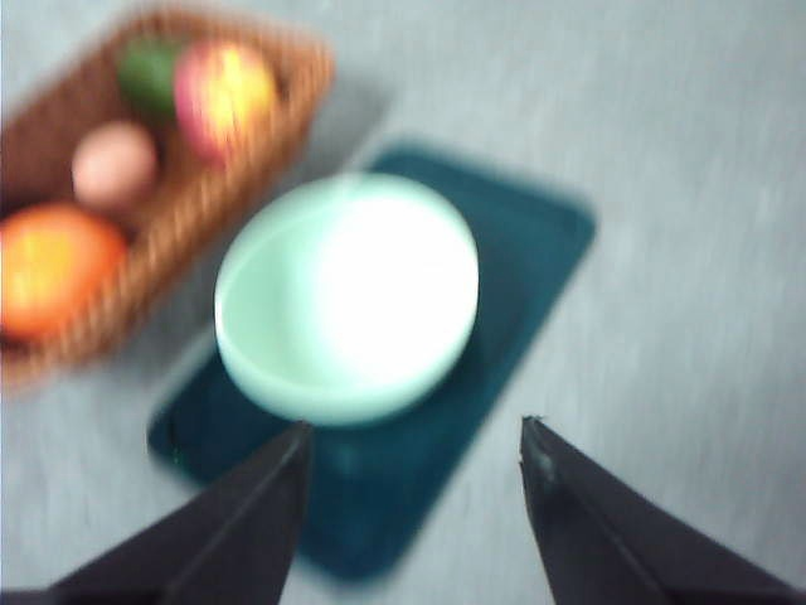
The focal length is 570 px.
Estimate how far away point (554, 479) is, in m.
0.098
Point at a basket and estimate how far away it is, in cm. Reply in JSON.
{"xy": [197, 201], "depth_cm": 32.6}
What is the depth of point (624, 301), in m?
0.330
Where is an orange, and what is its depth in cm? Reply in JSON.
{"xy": [59, 248], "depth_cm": 31.6}
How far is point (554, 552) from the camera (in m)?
0.101
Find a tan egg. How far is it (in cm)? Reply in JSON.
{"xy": [116, 156], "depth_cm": 38.2}
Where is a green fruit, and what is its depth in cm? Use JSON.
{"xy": [146, 63], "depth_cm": 39.8}
